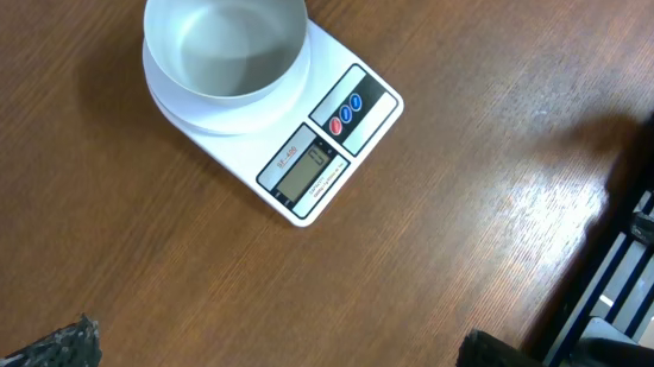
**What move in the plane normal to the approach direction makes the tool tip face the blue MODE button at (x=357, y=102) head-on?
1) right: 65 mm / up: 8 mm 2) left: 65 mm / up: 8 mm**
1)

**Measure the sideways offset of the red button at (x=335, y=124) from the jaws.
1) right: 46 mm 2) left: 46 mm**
1)

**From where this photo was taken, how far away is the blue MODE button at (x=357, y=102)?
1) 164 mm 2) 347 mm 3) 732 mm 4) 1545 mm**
2)

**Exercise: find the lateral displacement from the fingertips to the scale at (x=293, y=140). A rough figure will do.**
Right: 7 mm

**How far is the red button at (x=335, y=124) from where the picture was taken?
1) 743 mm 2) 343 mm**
2)

